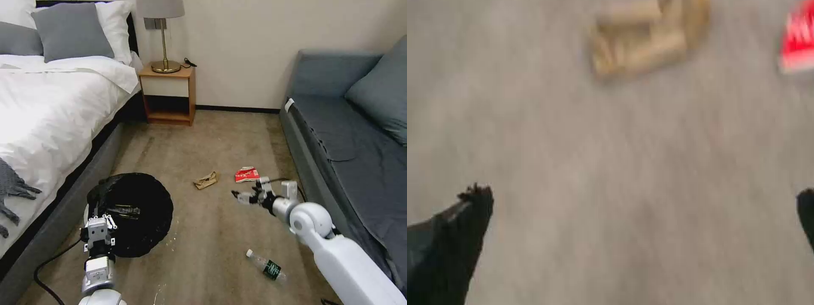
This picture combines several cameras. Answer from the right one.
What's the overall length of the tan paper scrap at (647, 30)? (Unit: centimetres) 18.3 cm
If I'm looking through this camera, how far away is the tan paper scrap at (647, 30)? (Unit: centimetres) 50.6 cm
